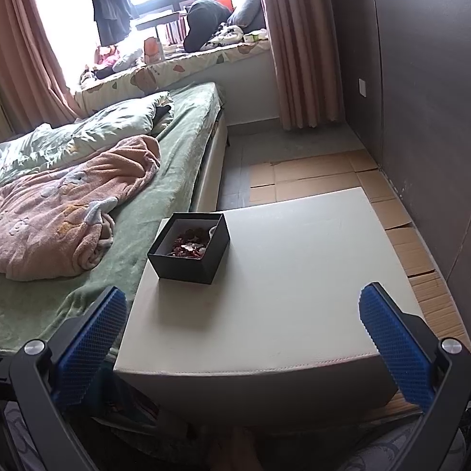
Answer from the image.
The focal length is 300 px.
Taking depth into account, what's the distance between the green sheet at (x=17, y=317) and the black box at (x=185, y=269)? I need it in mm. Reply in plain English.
That's roughly 424 millimetres.
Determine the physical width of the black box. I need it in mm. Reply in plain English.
roughly 128 millimetres
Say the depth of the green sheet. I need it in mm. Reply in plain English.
Maybe 467 millimetres.
